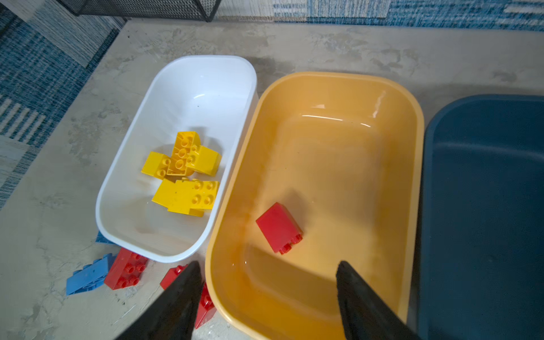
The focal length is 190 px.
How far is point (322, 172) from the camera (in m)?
0.243
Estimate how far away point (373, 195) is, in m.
0.220
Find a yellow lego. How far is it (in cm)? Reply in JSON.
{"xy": [157, 162], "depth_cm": 27.0}
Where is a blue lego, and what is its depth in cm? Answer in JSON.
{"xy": [85, 280], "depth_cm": 24.2}
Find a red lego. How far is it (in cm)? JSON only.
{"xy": [276, 223], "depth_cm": 20.5}
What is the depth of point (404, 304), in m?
0.134
